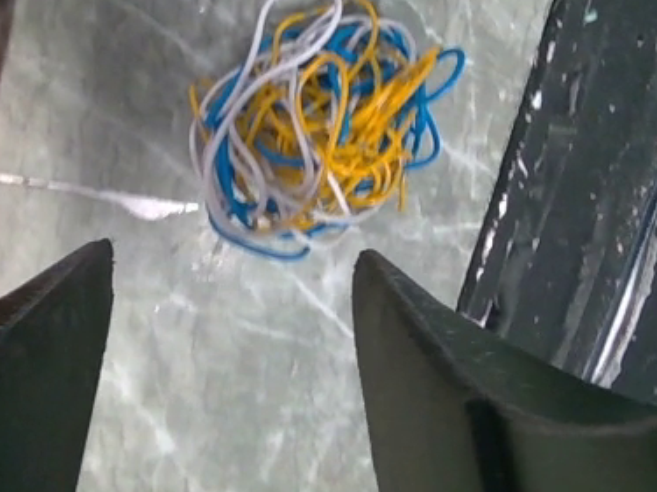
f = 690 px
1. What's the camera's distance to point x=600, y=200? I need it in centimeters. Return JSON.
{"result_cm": 25.5}
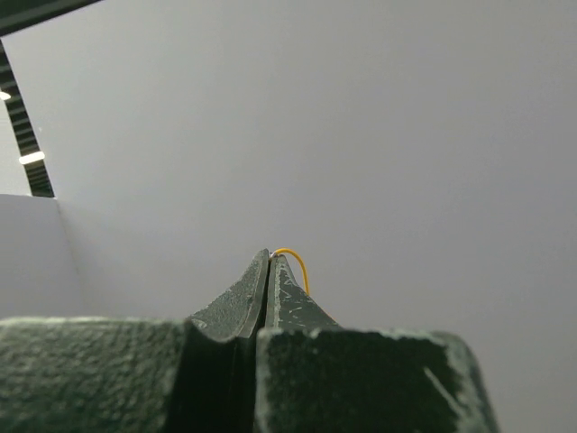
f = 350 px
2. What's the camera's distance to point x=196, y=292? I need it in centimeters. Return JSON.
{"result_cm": 66.9}
